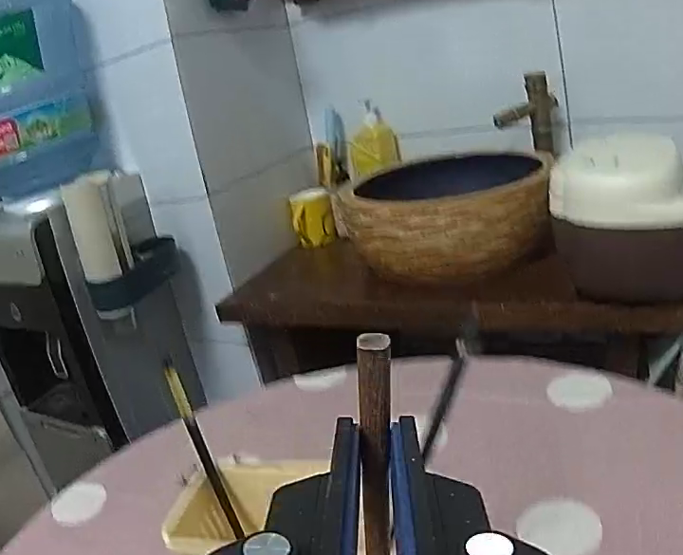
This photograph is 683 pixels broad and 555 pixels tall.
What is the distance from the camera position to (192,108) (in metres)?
1.01

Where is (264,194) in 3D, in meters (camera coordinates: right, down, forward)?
(-0.162, -0.172, 1.206)

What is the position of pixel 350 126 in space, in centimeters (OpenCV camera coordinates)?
(1.9, -34.8, 131.8)

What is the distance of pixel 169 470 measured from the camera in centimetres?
60.9

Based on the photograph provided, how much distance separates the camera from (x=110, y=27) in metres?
0.99

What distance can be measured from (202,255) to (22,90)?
1.552 ft

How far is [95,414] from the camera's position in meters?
1.03

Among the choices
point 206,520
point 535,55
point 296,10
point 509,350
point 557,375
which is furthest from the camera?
point 296,10

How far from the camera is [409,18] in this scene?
115.9 cm

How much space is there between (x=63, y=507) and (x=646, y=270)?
0.77 metres

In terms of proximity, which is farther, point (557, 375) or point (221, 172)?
point (221, 172)

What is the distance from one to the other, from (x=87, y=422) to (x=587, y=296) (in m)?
0.94

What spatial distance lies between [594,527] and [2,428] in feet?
4.00

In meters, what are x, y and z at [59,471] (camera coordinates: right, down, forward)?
(-0.660, 0.445, 1.188)

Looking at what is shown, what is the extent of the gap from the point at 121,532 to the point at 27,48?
2.679 ft

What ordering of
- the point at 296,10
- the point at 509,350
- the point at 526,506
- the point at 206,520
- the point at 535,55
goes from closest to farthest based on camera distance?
the point at 206,520
the point at 526,506
the point at 509,350
the point at 535,55
the point at 296,10

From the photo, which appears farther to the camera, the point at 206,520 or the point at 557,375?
the point at 557,375

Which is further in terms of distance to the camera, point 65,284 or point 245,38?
point 245,38

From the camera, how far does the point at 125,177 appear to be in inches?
42.59

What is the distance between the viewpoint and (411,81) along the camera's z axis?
1214 millimetres

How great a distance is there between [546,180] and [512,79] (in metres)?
0.36

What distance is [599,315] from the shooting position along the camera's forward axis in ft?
2.46

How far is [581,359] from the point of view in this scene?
33.63 inches
